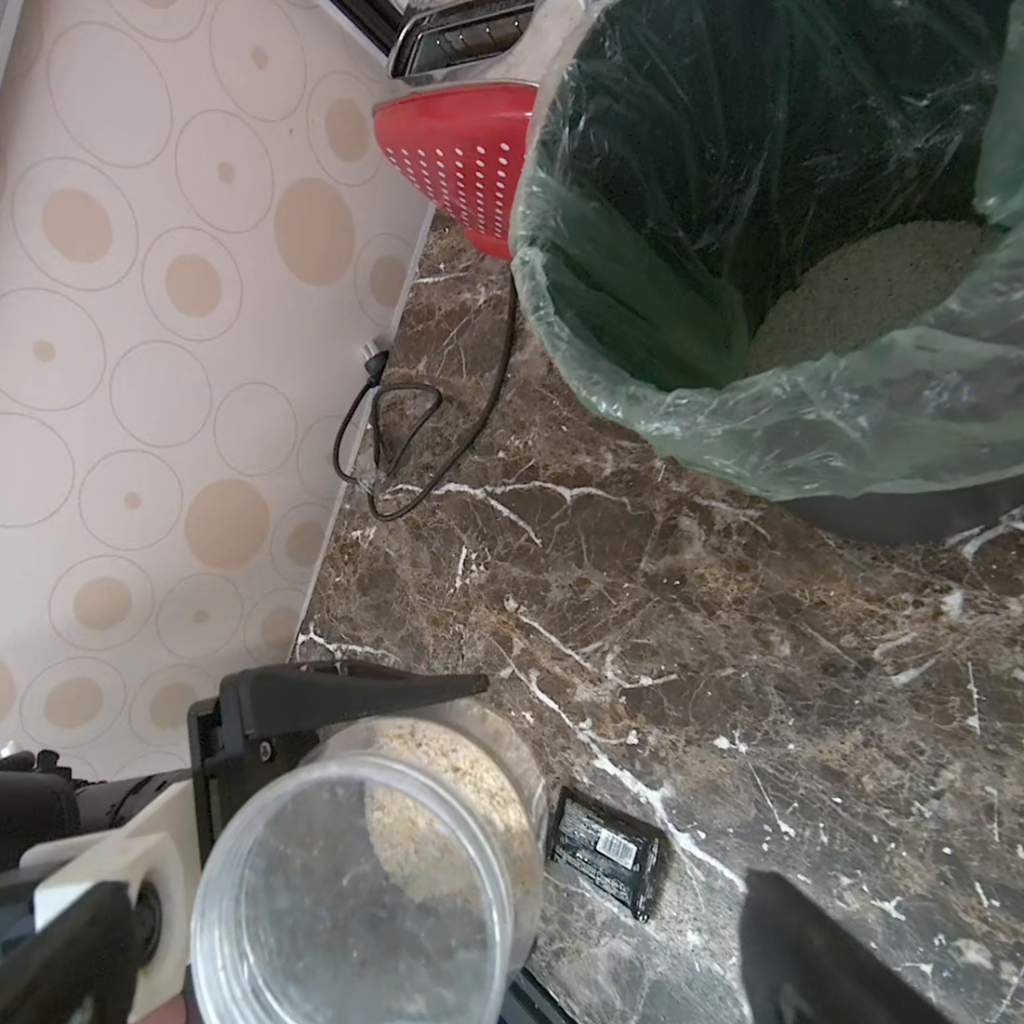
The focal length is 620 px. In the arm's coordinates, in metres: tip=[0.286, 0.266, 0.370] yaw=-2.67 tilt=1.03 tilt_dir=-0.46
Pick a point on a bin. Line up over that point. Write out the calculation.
Bin: at (804, 425)
Going straight down, the gripper lands at: (902, 805)
Error right in the image ≈ 0.035 m, after correcting for the viewing angle (in raw pixels, the point is left of the landing spot)
Error up in the image ≈ 0.107 m
Image right, in the arm's axes = (cos(yaw), sin(yaw)) = (cos(-2.67), sin(-2.67)) = (-0.891, -0.454)
Image up, in the arm's axes = (-sin(yaw), cos(yaw)) = (0.454, -0.891)
Move = error right * image right + error up * image up = 0.035 * (-0.891, -0.454) + 0.107 * (0.454, -0.891) = (0.017, -0.111) m
Goal = tip + move = (0.286, 0.266) + (0.017, -0.111) = (0.303, 0.155) m
Length of the move = sqrt(0.017^2 + (-0.111)^2) = 0.112 m
Lined up to begin with (within 0.02 m)? 0.112 >= 0.02, so no
